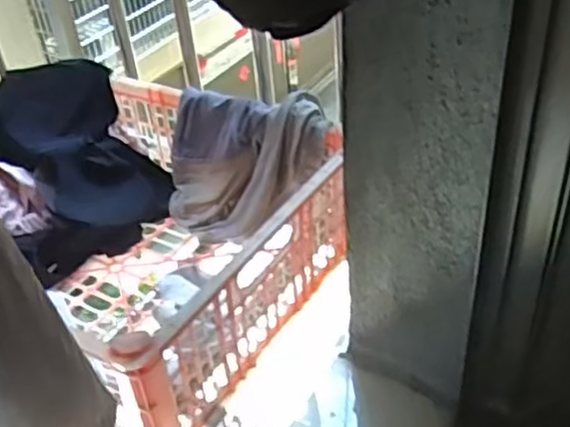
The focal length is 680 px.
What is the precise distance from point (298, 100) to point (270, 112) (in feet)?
0.11

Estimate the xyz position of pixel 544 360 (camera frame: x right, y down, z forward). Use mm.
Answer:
(185, 105, 487)

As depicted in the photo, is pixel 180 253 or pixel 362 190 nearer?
pixel 362 190

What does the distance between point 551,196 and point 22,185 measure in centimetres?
62.3

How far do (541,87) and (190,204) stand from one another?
50.2cm

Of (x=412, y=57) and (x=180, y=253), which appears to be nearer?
(x=412, y=57)

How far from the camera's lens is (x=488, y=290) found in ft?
1.51

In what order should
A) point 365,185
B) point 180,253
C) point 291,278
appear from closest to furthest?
point 365,185 < point 291,278 < point 180,253

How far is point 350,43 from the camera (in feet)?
1.44

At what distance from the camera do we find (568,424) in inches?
18.73

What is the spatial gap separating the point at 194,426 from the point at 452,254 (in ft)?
0.89

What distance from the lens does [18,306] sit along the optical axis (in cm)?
27.2

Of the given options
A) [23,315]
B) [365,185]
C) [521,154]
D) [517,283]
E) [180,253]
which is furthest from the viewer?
[180,253]

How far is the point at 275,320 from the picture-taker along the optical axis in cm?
66.6

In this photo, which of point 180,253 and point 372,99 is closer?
point 372,99

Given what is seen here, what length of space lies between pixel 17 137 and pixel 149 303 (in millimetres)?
275

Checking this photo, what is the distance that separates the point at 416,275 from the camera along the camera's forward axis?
1.695 feet

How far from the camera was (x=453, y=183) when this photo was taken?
0.45m

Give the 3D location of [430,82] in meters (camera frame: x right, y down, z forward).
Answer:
(0.089, -0.081, 0.419)

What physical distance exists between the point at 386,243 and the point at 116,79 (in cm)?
48.0

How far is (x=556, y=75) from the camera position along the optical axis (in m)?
0.36

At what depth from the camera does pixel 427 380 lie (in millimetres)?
563

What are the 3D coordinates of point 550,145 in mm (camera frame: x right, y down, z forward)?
(149, -38, 383)
